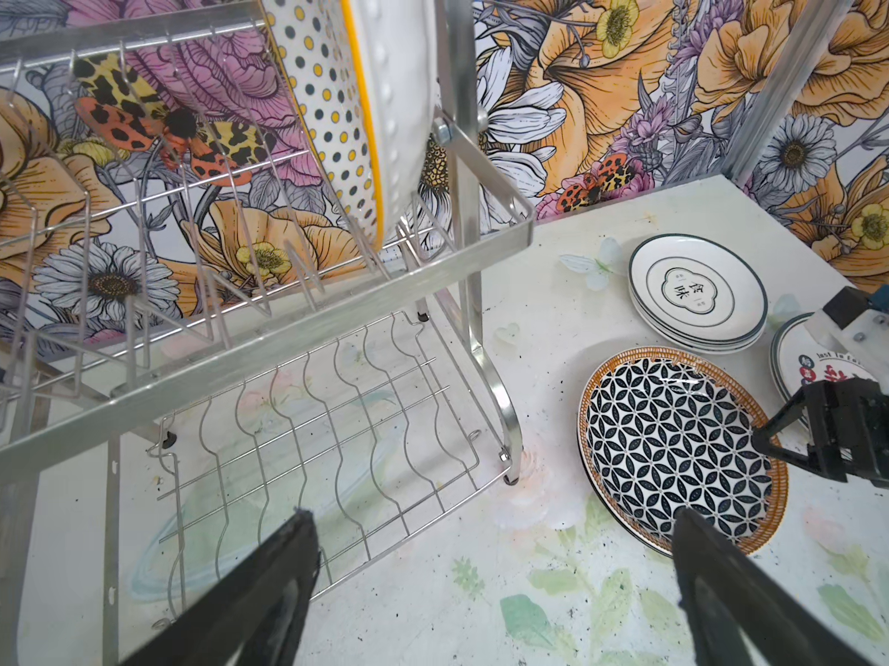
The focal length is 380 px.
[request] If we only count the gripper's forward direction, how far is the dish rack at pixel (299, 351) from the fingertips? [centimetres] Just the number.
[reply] 2.8
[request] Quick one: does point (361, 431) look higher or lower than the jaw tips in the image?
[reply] higher
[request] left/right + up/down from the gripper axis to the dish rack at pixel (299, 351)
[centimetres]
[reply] left: 5.3 and up: 3.5
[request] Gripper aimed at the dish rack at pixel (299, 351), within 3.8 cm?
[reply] no
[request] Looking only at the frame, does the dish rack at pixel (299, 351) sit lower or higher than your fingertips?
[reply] higher
